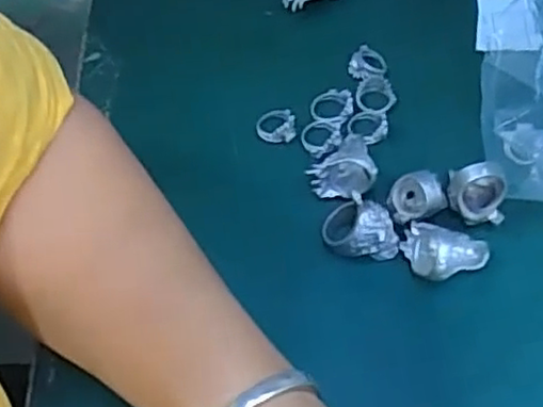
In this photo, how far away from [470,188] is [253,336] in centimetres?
15.3

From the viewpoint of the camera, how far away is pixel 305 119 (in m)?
0.390

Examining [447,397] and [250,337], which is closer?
[250,337]

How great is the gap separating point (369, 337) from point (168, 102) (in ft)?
0.597

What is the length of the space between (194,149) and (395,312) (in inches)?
5.49

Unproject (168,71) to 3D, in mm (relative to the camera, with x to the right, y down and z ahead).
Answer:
(-62, -79, 422)

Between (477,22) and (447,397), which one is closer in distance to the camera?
(447,397)

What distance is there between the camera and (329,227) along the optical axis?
0.348 metres

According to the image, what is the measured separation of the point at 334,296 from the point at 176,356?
111mm

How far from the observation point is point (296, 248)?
1.133 ft

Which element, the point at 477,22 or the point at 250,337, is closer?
the point at 250,337

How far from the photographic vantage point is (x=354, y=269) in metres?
0.340

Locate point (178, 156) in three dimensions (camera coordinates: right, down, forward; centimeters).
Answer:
(-5.0, -2.5, 37.9)

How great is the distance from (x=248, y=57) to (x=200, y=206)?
0.111 meters

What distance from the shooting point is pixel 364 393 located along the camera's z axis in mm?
305

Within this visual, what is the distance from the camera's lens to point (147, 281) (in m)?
0.255

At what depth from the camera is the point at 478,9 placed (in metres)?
0.438

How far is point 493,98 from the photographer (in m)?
0.363

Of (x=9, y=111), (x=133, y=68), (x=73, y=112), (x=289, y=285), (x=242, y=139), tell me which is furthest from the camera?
(x=133, y=68)

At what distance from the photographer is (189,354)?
238mm

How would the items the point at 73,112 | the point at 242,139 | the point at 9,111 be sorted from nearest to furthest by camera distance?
the point at 9,111
the point at 73,112
the point at 242,139

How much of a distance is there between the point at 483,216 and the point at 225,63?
17.7 centimetres

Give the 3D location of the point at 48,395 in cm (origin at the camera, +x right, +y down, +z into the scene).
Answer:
(-9.6, 8.3, 30.8)
